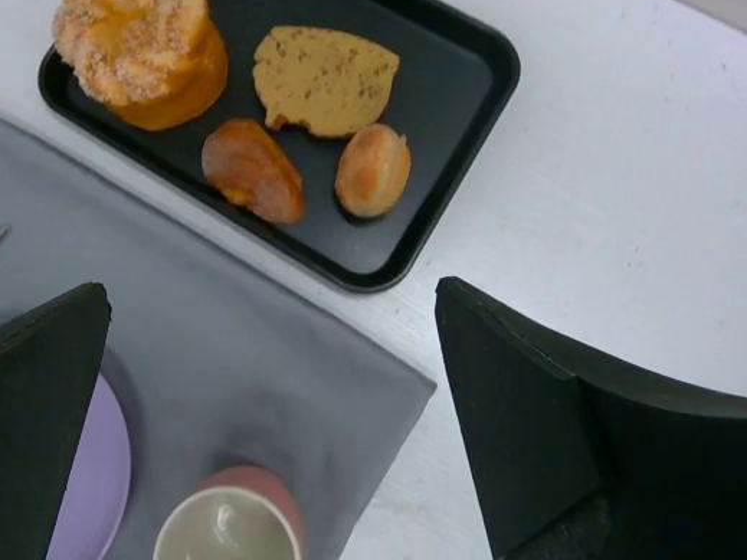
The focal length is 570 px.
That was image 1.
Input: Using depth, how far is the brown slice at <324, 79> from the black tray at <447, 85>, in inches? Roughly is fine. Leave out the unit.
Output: 4
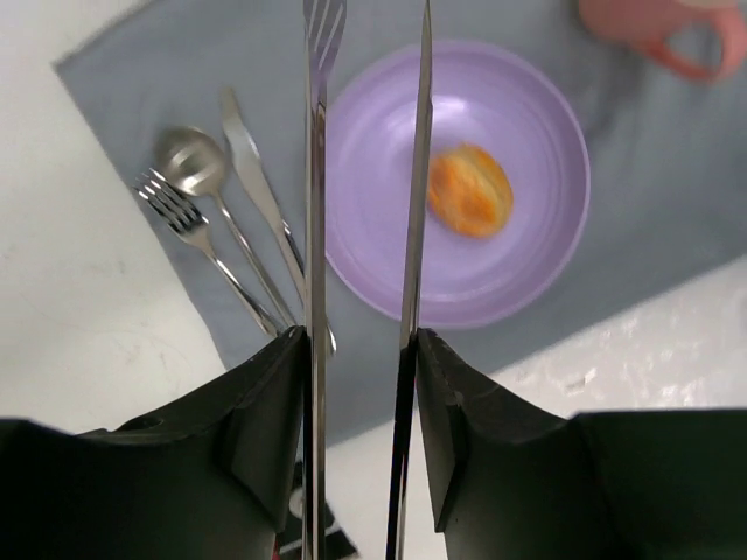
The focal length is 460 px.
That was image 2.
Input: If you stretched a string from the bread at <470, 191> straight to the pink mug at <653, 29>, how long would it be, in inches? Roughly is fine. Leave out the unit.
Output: 6
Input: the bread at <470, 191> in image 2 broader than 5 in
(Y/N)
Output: N
